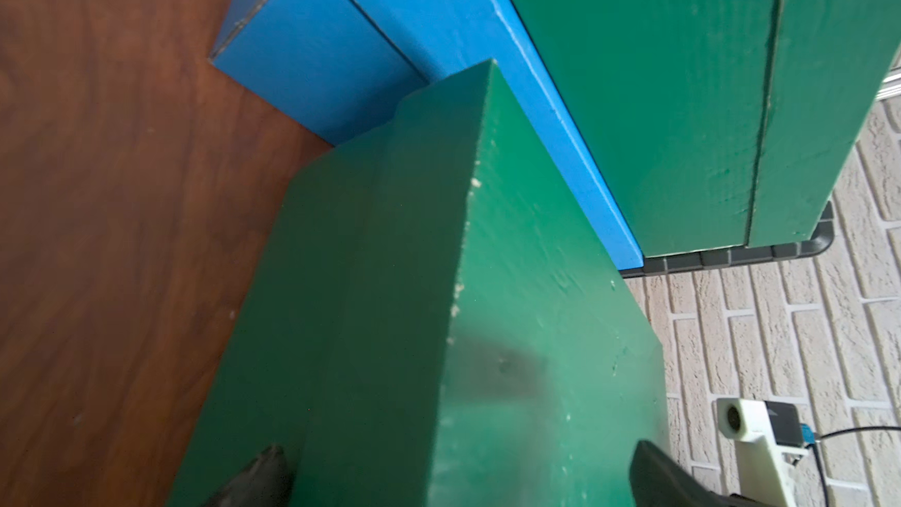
In gripper coordinates, how is the blue shoebox at (x=350, y=34) offset from the fingertips?
left 4.1 cm, then up 9.8 cm, then forward 8.5 cm
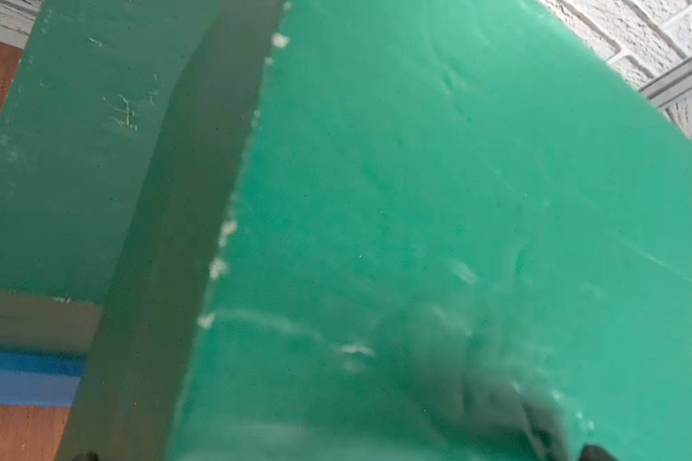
In gripper coordinates, how is the green shoebox at (x=444, y=172) offset from the fingertips?
right 2.0 cm, then up 5.0 cm, then forward 2.2 cm
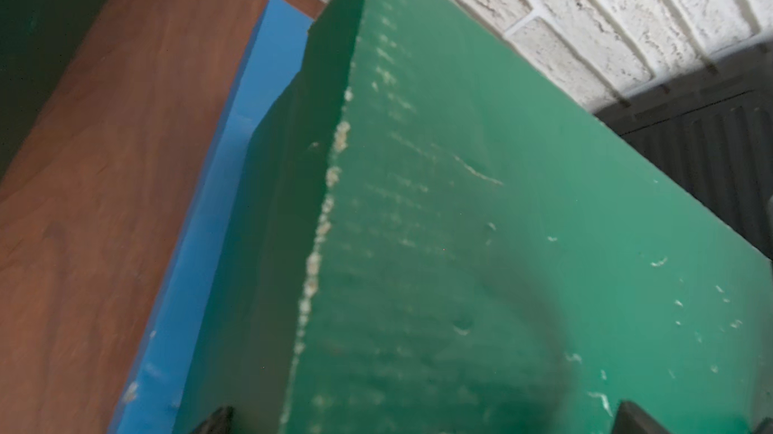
In gripper coordinates, how is the bright blue shoebox at (x=226, y=181) offset from the fingertips?
left 9.4 cm, then up 1.7 cm, then forward 9.5 cm
